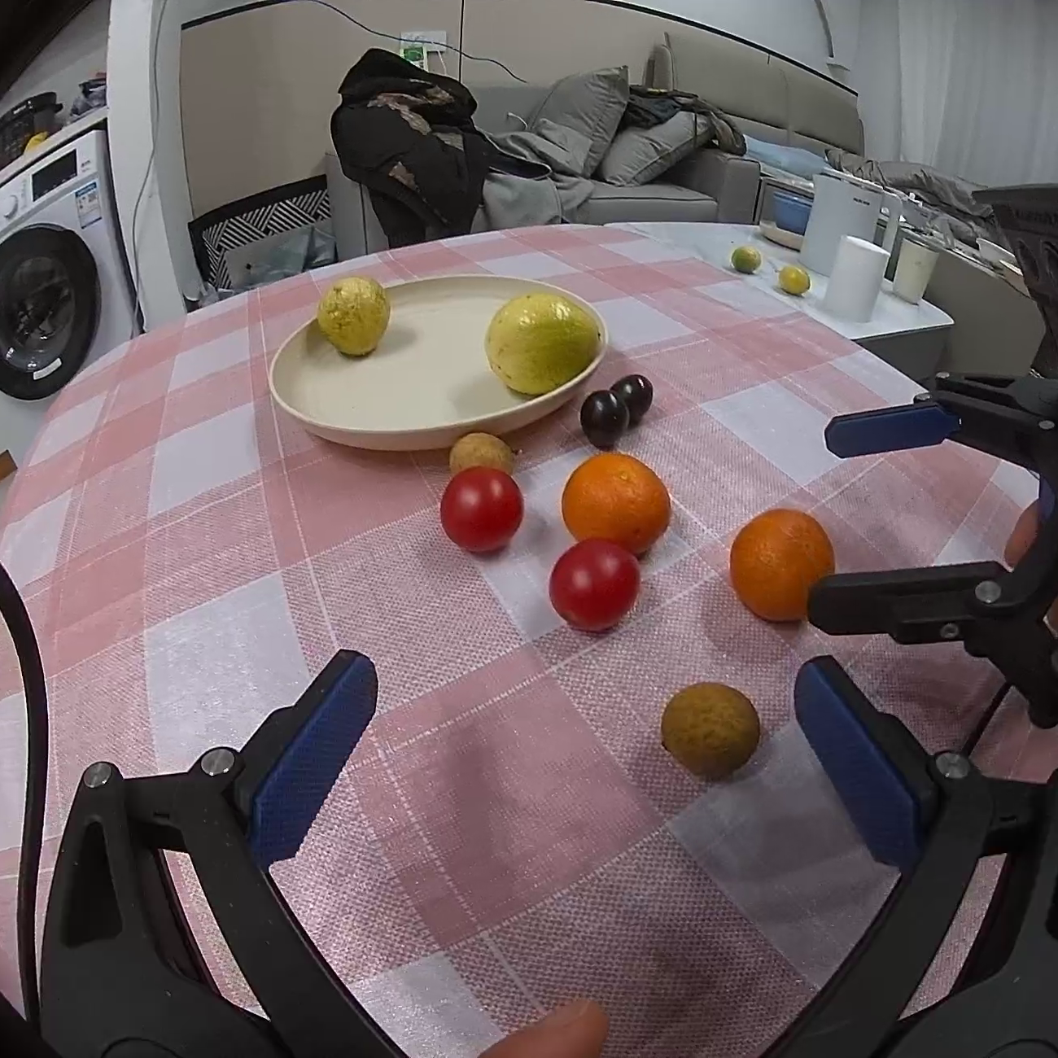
Should a planner that only sees the right half of the picture be able to grasp the white kettle?
yes

If the rough green-yellow fruit at (540,339) stays put and the white kettle is nudged so they touch, which way is the white kettle nudged, left or right, as the camera sees it?
left

Moving the white kettle and the rough green-yellow fruit at (540,339) only sideways so that one eclipses the other as seen from the camera, which gets eclipsed, the rough green-yellow fruit at (540,339) or the white kettle?
the white kettle

Would the rough green-yellow fruit at (540,339) need a longer hook than the white kettle to pull it in to the camera?
no

